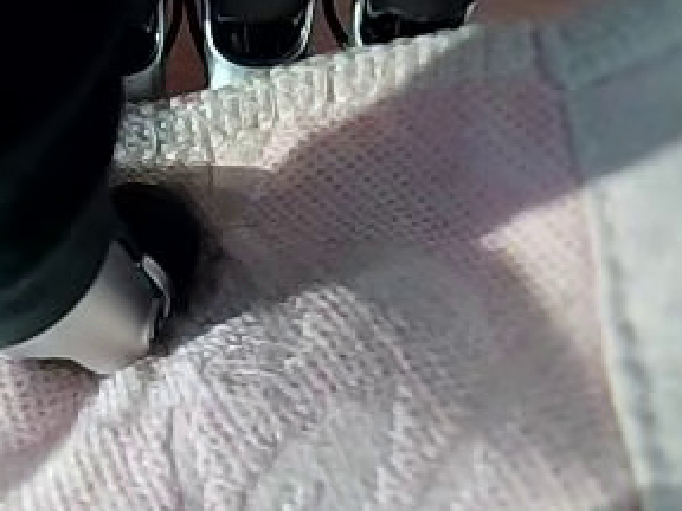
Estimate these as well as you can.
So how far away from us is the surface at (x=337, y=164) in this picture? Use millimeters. 94 mm
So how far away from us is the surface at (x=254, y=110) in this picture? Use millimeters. 91 mm
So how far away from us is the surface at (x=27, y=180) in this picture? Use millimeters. 66 mm
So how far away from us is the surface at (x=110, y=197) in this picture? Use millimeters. 92 mm
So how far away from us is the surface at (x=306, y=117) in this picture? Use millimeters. 93 mm
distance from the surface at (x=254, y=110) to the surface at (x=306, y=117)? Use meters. 0.006 m
